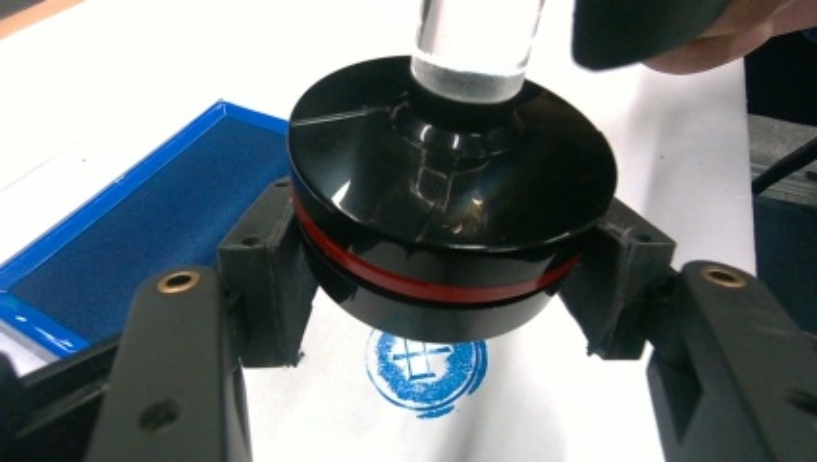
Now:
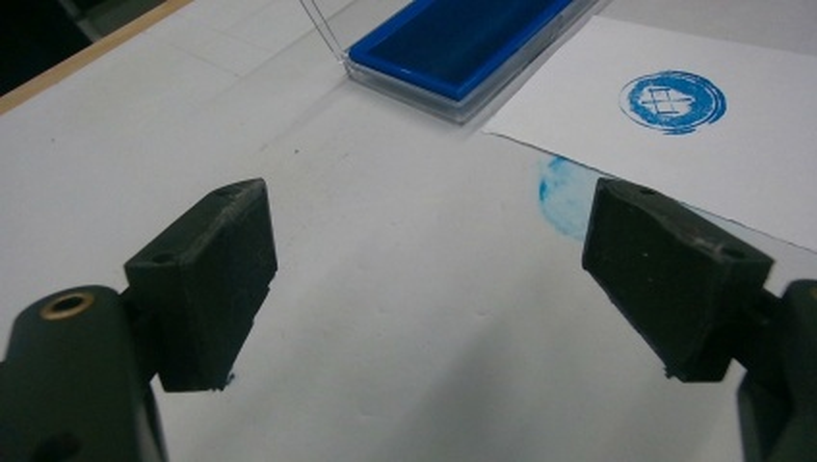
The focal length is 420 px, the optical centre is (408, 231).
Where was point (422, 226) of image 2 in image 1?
out of view
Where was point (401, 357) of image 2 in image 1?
out of view
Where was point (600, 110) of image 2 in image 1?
[341, 376]
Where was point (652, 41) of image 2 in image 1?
hidden
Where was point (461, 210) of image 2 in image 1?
out of view
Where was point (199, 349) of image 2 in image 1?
on the gripper
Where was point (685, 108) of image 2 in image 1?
[442, 367]
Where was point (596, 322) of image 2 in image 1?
out of view
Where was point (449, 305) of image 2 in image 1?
out of view
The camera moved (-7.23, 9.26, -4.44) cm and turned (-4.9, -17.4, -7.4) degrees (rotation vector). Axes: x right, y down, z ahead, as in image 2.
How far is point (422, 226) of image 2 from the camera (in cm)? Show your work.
In image 1: out of view, so can't triangulate
Depth ≈ 17.5 cm
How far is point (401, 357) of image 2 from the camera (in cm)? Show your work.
In image 1: out of view, so can't triangulate
Depth ≈ 14.4 cm
